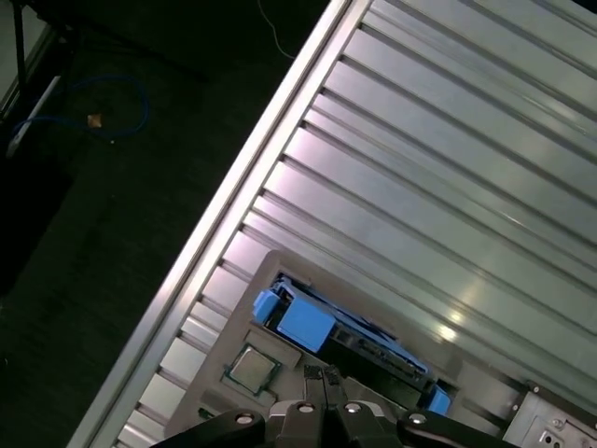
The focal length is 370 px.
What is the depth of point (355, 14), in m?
0.372
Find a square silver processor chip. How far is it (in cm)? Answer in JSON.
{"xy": [252, 371], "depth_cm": 33.5}
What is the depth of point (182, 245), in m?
1.152
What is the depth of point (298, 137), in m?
0.367
